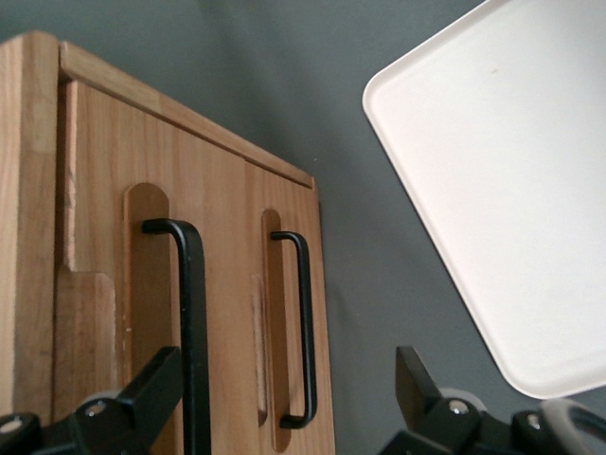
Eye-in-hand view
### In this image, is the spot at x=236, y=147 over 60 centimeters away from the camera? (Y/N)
N

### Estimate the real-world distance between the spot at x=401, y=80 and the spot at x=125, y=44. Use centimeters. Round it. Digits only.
49

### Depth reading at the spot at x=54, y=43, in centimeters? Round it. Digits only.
17

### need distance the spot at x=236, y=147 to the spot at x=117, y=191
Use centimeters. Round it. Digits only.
12

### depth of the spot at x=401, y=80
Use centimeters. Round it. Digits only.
43

